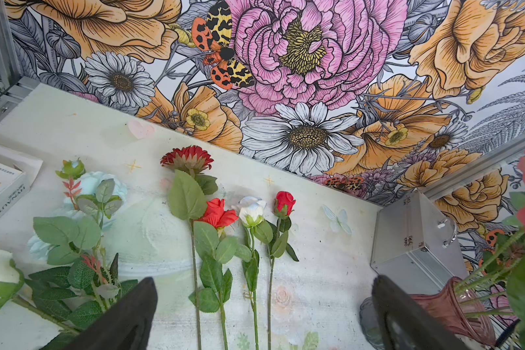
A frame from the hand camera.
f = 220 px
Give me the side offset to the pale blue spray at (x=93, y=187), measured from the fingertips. 25.6 centimetres to the left
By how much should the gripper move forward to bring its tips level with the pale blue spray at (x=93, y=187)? About 21.3 centimetres
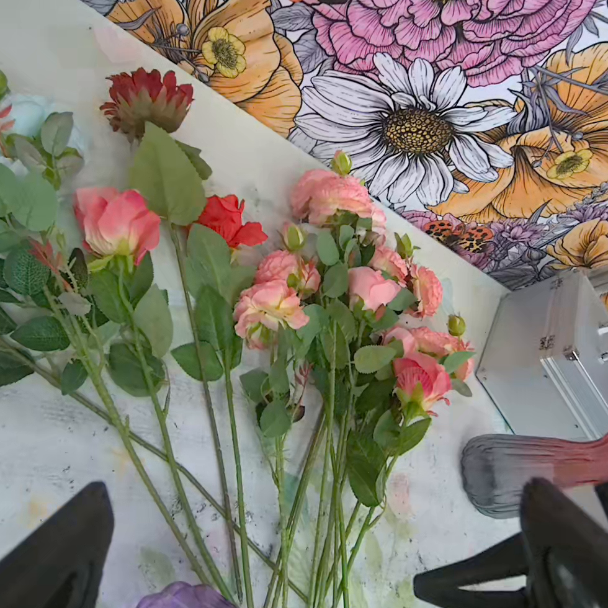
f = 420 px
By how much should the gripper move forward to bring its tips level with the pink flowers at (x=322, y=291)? About 34.9 centimetres
